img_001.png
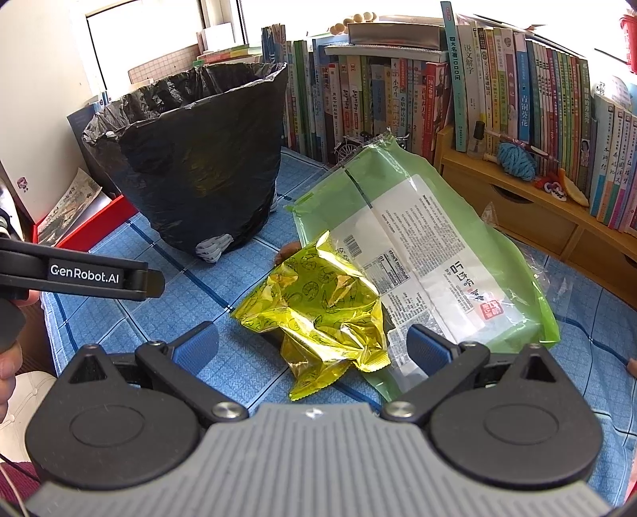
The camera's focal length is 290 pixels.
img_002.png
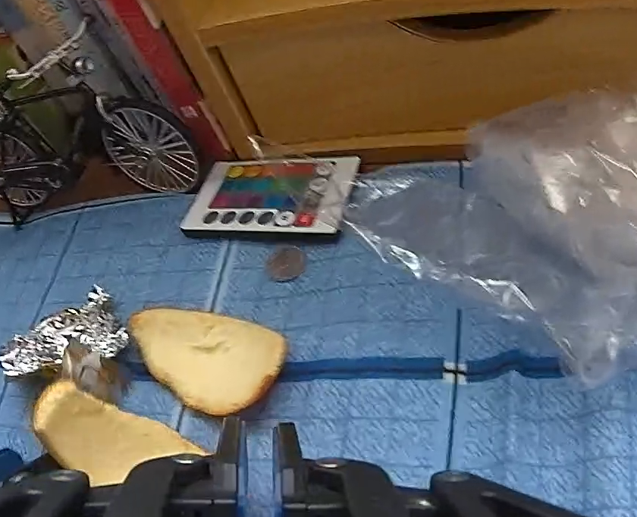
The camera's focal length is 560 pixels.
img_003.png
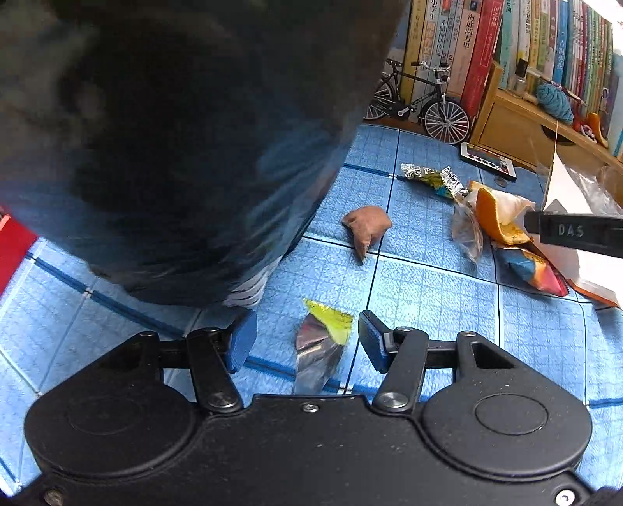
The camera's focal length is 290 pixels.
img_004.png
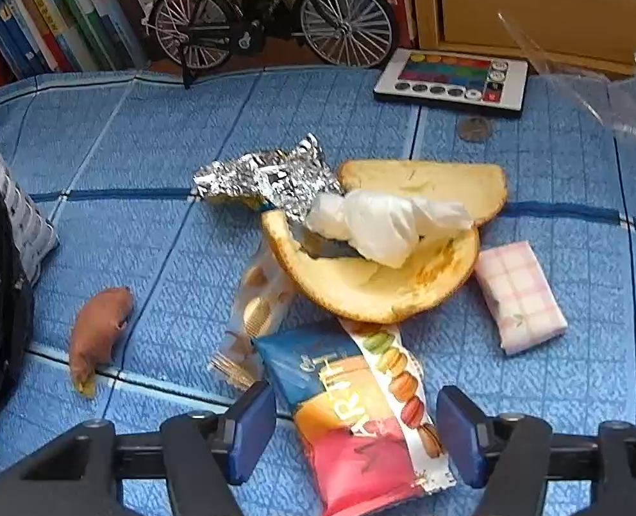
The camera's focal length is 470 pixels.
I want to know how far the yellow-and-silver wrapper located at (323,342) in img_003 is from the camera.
17.5 cm.
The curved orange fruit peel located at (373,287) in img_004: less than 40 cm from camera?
Yes.
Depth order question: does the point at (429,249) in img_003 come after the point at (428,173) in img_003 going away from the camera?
No.
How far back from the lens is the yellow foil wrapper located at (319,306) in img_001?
30.1 cm.
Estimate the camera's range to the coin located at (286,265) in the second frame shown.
25.5 cm.
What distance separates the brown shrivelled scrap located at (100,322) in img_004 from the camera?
20.7 cm.
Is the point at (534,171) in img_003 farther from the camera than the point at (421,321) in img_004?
Yes.
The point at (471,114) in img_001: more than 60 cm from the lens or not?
No.
